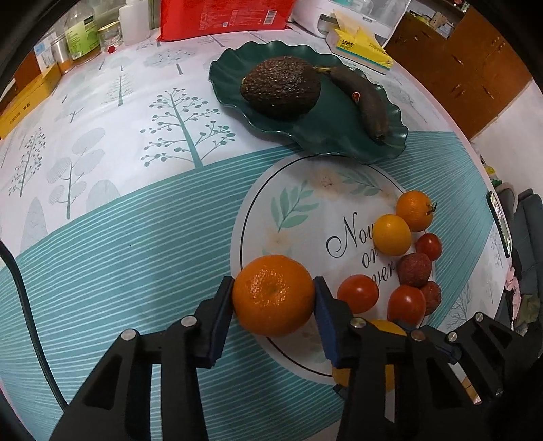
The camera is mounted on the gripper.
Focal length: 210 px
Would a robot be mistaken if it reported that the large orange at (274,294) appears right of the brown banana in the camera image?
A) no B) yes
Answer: B) yes
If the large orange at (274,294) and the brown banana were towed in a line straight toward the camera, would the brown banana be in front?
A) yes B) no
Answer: B) no
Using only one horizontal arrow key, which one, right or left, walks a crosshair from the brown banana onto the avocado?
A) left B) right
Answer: A) left
